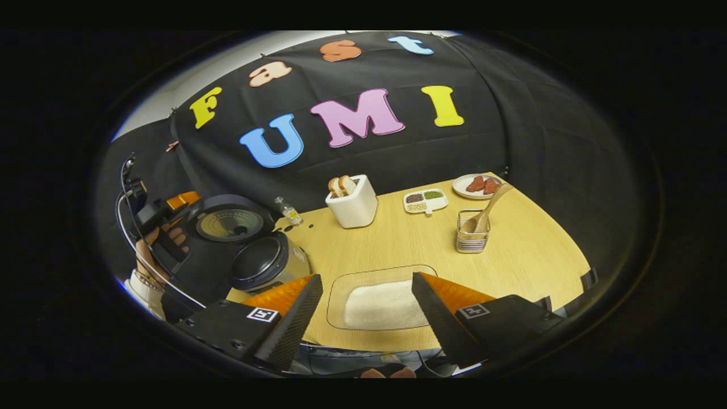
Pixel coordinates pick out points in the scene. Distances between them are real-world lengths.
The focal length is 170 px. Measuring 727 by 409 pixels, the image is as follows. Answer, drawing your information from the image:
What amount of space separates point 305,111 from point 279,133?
18.4cm

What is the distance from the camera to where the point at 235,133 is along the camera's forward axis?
0.62 metres

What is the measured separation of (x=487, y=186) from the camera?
0.52 m

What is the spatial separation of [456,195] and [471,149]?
14.33 inches

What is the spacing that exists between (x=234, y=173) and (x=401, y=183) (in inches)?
37.97

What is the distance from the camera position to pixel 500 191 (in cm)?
26.5

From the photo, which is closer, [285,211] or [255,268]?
[255,268]

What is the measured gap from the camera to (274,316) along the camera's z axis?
0.07m

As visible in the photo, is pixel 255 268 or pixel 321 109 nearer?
pixel 255 268

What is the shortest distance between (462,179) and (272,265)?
2.589 feet

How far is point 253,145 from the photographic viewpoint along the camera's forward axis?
706 mm

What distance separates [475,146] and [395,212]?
0.61 metres

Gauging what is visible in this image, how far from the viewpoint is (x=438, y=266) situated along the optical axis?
0.38 meters

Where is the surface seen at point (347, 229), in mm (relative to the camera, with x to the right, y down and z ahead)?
(-62, 48, 664)

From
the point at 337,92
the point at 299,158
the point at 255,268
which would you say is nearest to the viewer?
the point at 255,268

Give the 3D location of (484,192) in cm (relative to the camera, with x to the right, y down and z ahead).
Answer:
(44.7, -10.7, 51.0)

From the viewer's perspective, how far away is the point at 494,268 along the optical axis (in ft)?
0.98

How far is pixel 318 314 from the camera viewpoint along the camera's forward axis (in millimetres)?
374

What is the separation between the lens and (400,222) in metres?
0.59

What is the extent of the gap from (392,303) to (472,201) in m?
0.48

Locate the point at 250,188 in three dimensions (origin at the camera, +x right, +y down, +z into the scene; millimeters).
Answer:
(-675, -198, 840)

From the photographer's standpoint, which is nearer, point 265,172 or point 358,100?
point 358,100

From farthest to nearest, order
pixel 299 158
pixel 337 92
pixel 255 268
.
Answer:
pixel 299 158 > pixel 337 92 > pixel 255 268
